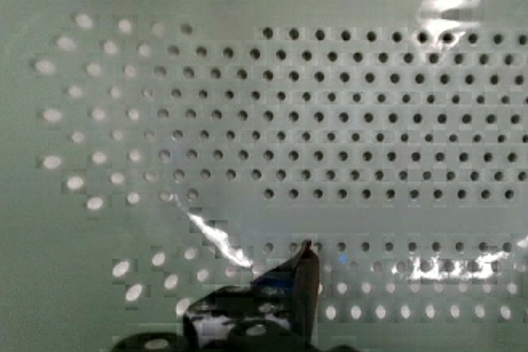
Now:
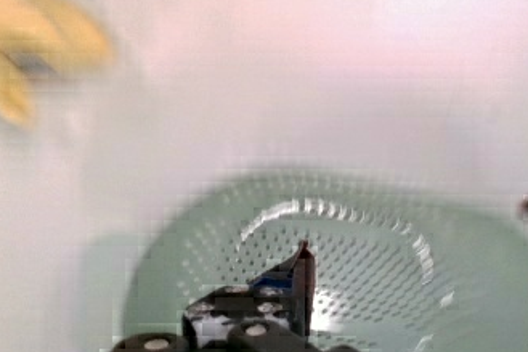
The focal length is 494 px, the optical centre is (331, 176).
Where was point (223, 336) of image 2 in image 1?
on the gripper
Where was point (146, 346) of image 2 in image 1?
on the gripper
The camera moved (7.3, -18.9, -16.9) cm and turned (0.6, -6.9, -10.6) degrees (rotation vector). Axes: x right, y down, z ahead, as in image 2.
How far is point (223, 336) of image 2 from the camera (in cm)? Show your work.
Match in image 1: it moves with the camera, so can't triangulate
Depth by eye ≈ 10.4 cm
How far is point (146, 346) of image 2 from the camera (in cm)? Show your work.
Match in image 1: it moves with the camera, so can't triangulate
Depth by eye ≈ 9.7 cm
